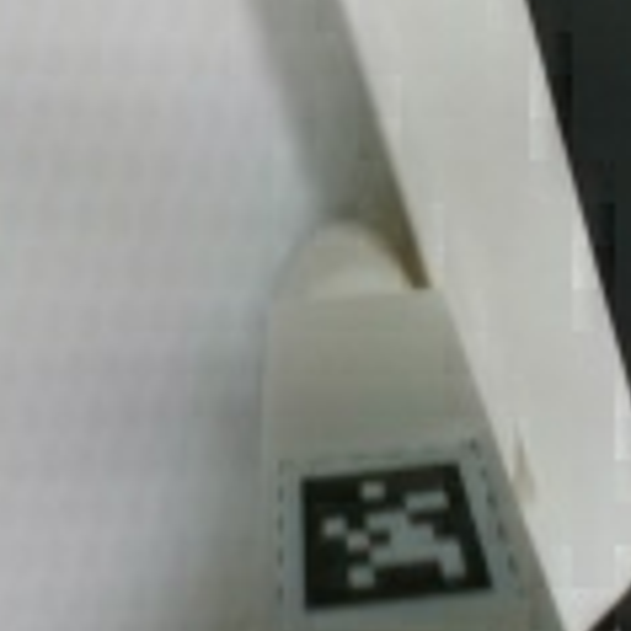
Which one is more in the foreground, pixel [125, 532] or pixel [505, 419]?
Pixel [505, 419] is nearer.
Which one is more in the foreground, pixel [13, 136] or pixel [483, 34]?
Pixel [483, 34] is nearer.
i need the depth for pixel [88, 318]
It's 7 in away.
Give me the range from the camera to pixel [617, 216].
Depth: 7 in.
